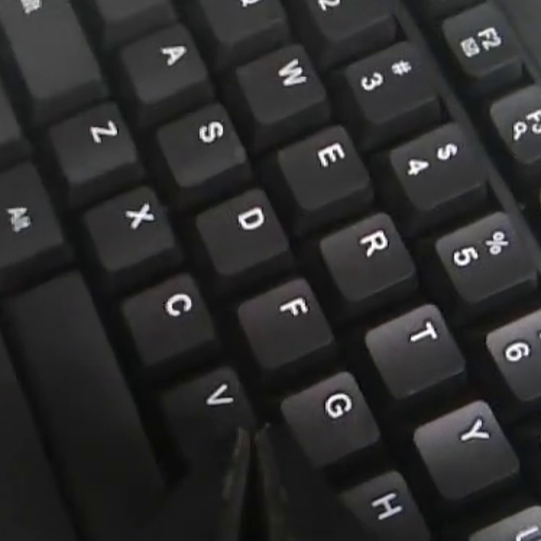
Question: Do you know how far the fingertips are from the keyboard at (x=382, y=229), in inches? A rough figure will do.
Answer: 2

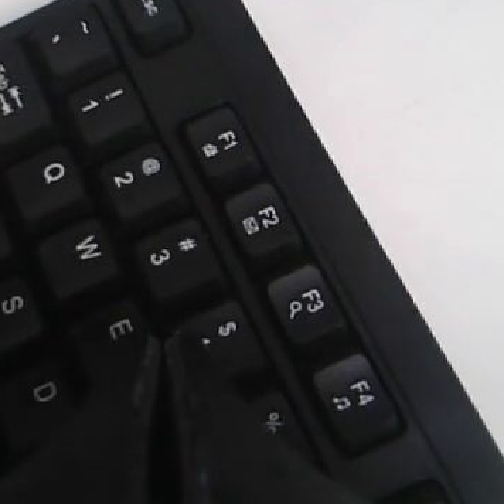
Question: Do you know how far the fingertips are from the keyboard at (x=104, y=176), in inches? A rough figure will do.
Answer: 2

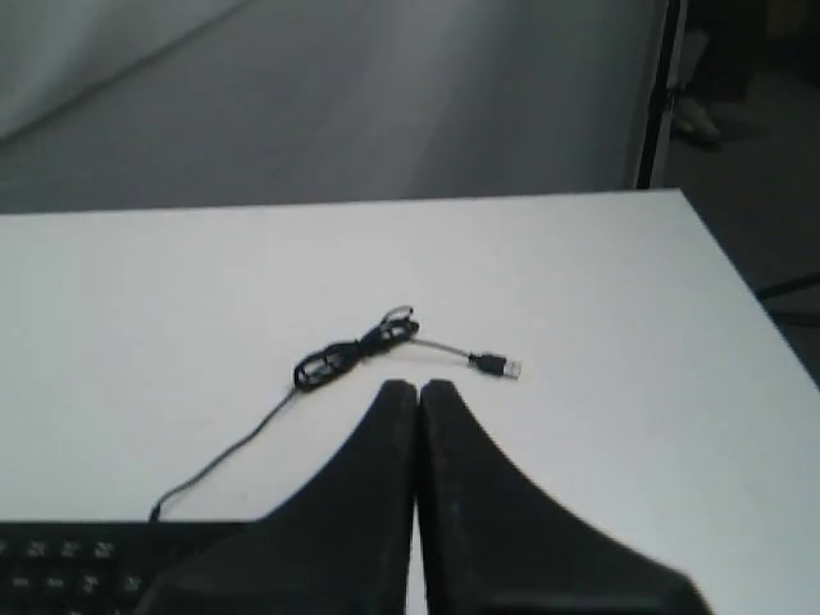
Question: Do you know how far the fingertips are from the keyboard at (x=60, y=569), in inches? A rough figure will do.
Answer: 12

